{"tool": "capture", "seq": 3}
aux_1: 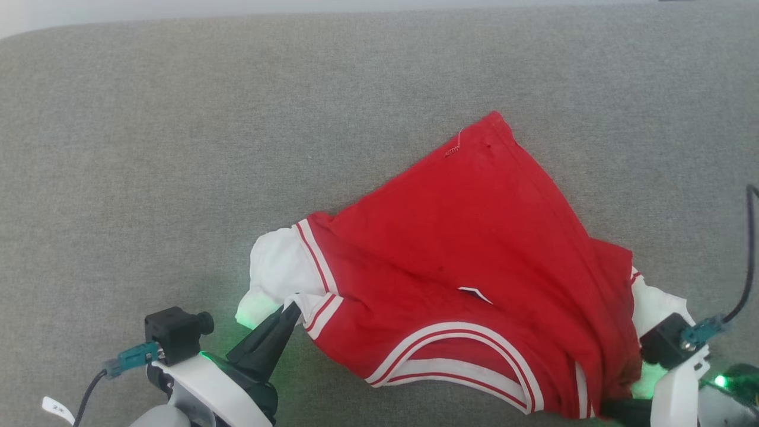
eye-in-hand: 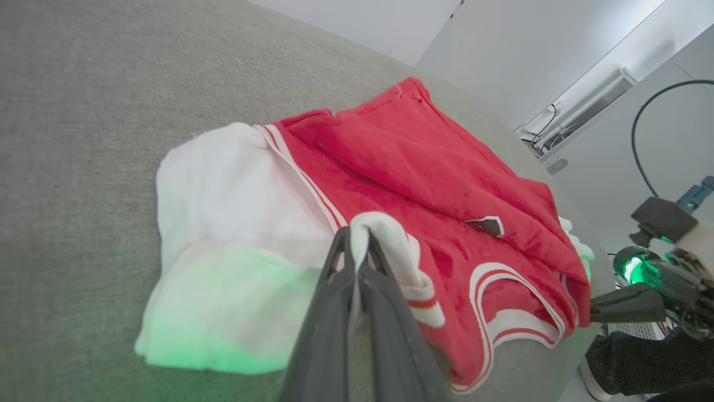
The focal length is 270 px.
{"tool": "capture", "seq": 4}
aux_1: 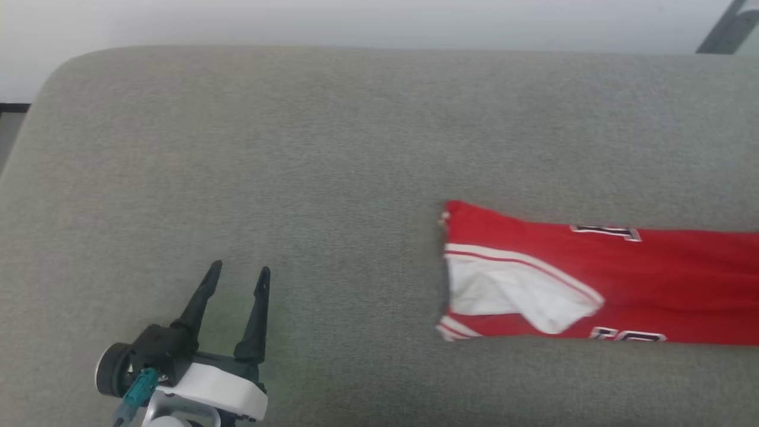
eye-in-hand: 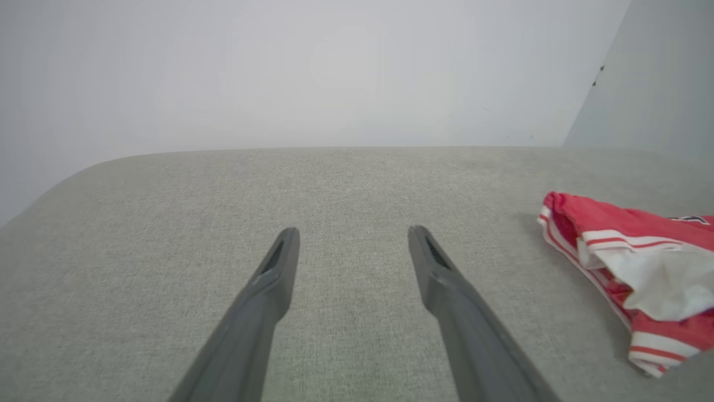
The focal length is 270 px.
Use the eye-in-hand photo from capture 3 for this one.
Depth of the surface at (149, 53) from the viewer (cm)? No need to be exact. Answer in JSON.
{"result_cm": 15}
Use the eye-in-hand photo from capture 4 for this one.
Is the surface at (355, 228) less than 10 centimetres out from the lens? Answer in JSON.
{"result": false}
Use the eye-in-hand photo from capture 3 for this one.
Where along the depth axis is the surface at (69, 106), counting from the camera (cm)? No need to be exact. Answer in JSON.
{"result_cm": 11}
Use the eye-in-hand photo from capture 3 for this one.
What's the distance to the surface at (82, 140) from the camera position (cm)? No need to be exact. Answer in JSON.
{"result_cm": 11}
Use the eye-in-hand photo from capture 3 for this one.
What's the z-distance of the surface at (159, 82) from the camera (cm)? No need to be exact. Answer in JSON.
{"result_cm": 14}
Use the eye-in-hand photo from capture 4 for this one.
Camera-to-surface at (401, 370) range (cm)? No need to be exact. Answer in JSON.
{"result_cm": 15}
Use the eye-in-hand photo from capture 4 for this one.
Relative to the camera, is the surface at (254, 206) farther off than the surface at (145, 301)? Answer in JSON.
{"result": true}
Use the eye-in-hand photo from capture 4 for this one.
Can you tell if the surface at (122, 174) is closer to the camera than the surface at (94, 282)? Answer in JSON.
{"result": false}
